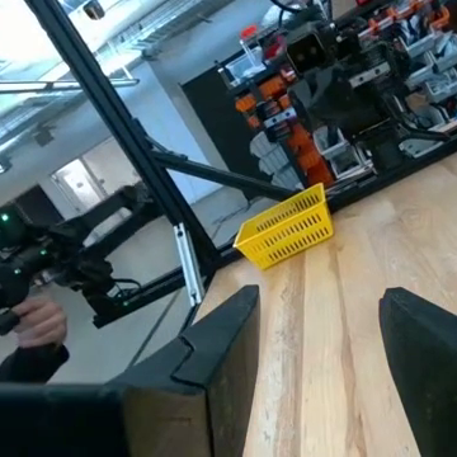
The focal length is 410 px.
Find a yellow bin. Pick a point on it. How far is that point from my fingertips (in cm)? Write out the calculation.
Where the fingertips would meet: at (317, 303), depth ≈ 10.9 cm
Yellow bin: at (290, 227), depth ≈ 60.2 cm
Ahead = object depth − fingertip depth = 60.2 − 10.9 = 49.3 cm
Right of the fingertips ≈ 0.7 cm
Down from the fingertips ≈ -2.7 cm
Straight-line distance = √(ahead² + right² + down²) = √(49.3² + 0.7² + (-2.7)²) = 49.4 cm
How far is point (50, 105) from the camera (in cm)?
419.3
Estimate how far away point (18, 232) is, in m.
0.68
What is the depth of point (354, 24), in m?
2.06
